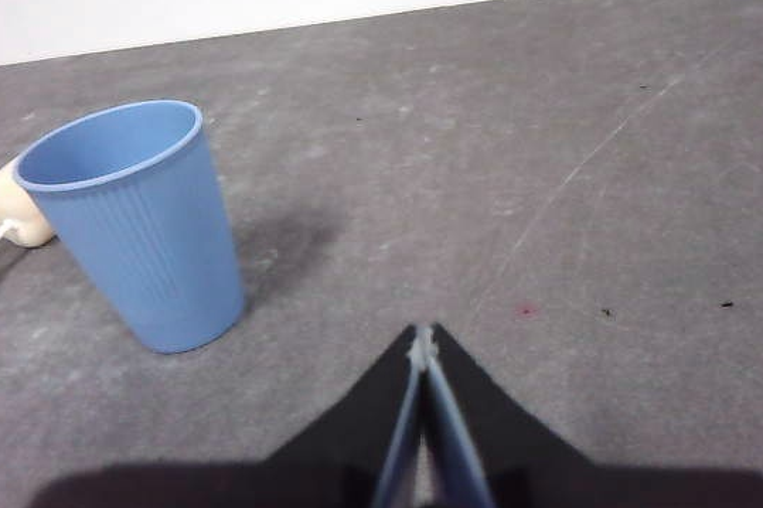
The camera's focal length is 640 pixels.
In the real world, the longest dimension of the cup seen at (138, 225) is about 119 millimetres.
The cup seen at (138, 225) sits 254 millimetres from the camera.
